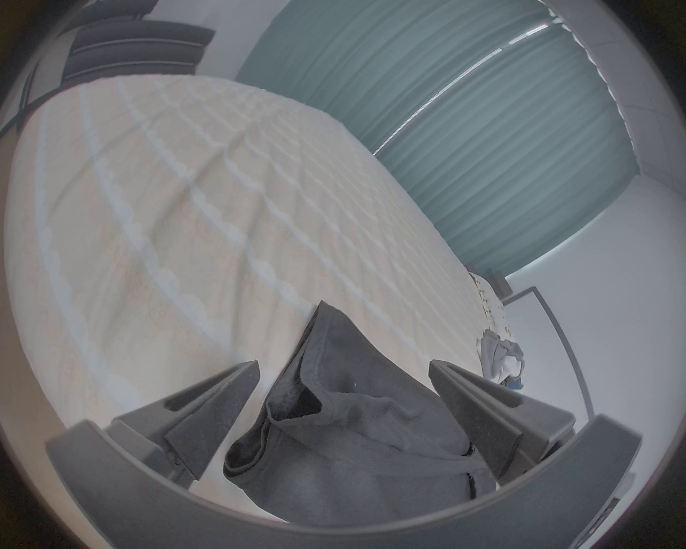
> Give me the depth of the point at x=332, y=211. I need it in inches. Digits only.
12.5
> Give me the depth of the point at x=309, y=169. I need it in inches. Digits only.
13.4
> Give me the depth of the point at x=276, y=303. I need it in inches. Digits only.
6.5
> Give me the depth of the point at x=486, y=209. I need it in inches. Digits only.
49.8
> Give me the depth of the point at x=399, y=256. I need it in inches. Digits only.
16.4
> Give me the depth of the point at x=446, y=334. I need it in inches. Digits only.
15.5
